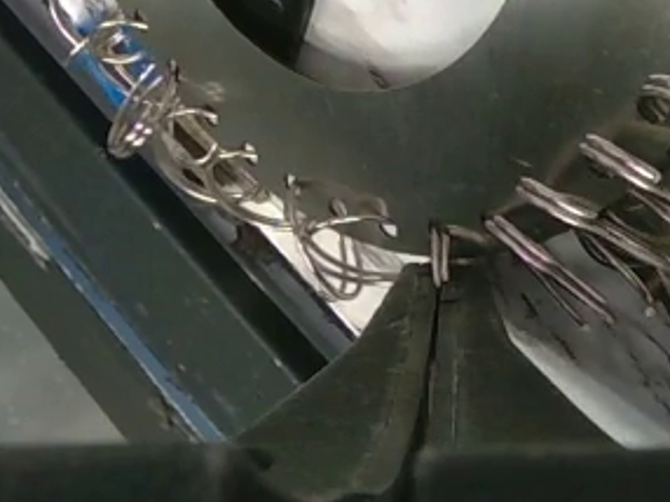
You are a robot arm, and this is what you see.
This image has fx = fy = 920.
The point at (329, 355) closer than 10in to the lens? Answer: Yes.
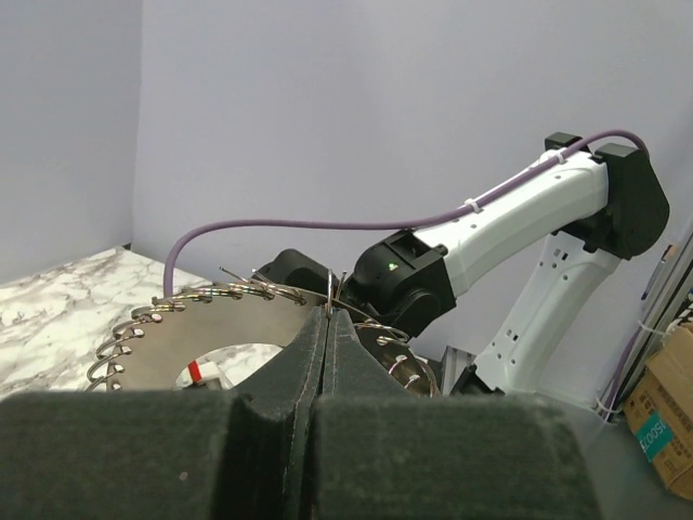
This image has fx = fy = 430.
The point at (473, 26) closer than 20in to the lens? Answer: No.
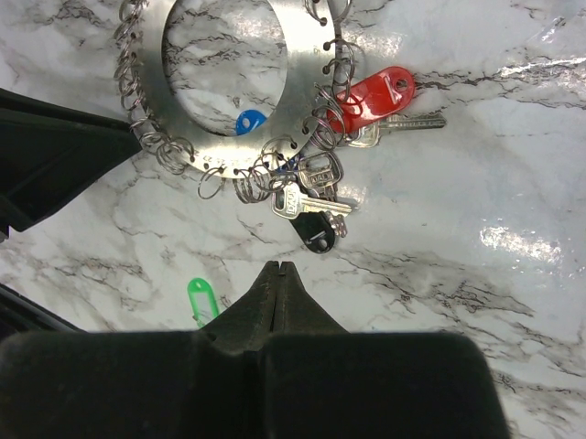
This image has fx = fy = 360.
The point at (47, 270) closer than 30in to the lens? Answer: Yes.
